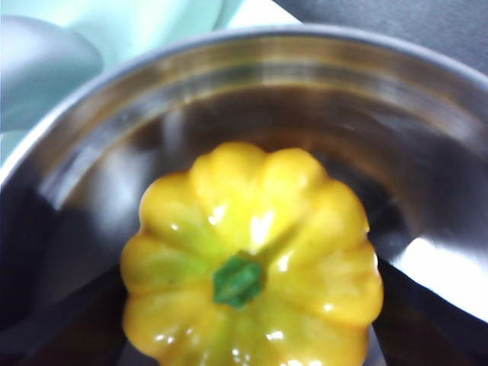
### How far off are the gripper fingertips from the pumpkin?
approx 0.042m

